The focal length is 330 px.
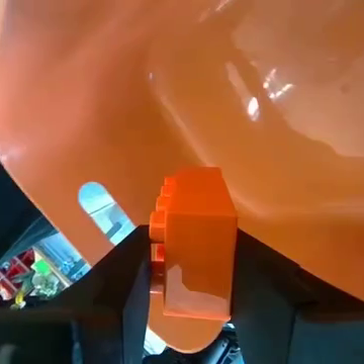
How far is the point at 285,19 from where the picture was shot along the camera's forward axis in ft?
0.535

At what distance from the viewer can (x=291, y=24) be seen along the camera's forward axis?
16.3cm

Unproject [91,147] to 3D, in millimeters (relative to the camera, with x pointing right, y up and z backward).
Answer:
(-58, 22, -205)

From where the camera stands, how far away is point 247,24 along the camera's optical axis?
0.175 m

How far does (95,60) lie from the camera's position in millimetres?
185

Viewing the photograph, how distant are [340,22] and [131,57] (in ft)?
0.369

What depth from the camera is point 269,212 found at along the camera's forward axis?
23.0 cm

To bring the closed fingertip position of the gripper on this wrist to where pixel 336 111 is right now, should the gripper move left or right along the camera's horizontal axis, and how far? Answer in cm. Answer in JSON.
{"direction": "right", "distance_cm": 7.9}

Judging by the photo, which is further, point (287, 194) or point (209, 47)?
point (287, 194)

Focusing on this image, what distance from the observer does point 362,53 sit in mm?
154

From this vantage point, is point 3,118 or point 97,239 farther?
point 97,239

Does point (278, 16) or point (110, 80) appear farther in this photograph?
point (110, 80)

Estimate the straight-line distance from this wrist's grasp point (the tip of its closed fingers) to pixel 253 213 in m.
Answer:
0.133

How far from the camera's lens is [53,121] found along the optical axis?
7.40 inches

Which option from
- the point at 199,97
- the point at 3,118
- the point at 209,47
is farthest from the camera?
the point at 199,97

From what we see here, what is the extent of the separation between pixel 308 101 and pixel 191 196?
4.60 inches

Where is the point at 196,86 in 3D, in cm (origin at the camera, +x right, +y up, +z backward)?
(0.9, 6.2, -21.2)

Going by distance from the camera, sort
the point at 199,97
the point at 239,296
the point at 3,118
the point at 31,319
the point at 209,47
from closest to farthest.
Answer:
the point at 31,319
the point at 239,296
the point at 3,118
the point at 209,47
the point at 199,97

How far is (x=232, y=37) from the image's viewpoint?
0.606 feet

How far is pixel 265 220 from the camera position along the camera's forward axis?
230 mm

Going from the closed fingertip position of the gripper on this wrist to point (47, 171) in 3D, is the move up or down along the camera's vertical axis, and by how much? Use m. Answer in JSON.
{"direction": "up", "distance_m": 0.024}

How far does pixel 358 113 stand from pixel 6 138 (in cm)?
18.5

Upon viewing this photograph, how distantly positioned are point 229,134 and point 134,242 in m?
0.150

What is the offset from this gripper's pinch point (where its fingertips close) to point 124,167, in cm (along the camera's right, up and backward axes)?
(-4.0, 2.7, -10.2)

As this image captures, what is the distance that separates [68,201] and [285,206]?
0.142 metres

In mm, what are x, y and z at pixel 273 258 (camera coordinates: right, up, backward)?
(21, -18, -78)

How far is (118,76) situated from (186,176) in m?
0.111
